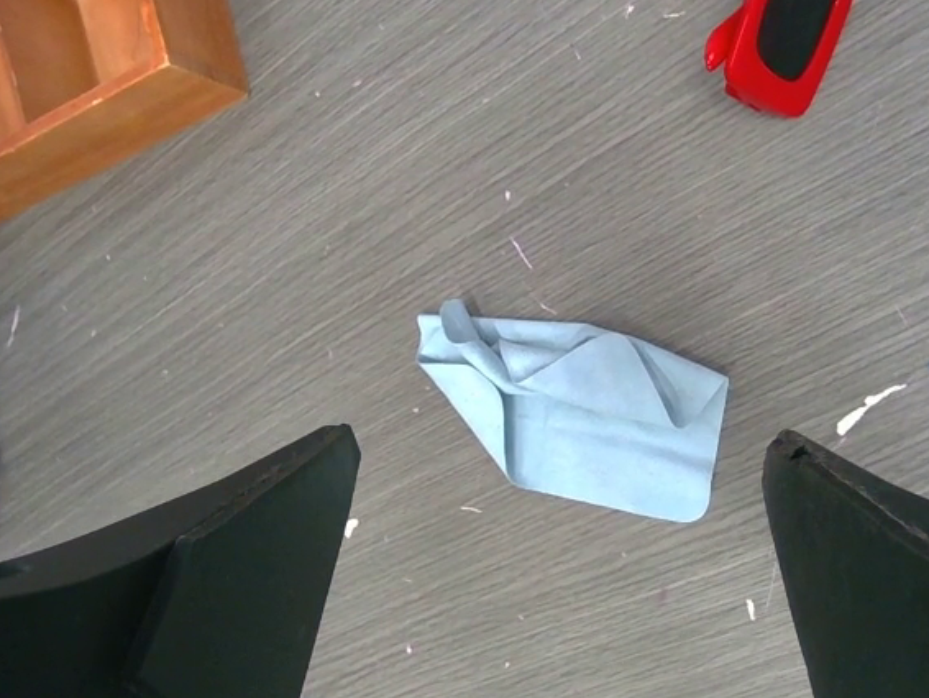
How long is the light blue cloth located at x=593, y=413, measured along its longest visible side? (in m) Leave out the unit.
0.120
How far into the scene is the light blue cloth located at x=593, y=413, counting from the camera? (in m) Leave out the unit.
0.289
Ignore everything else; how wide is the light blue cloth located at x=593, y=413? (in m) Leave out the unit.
0.073
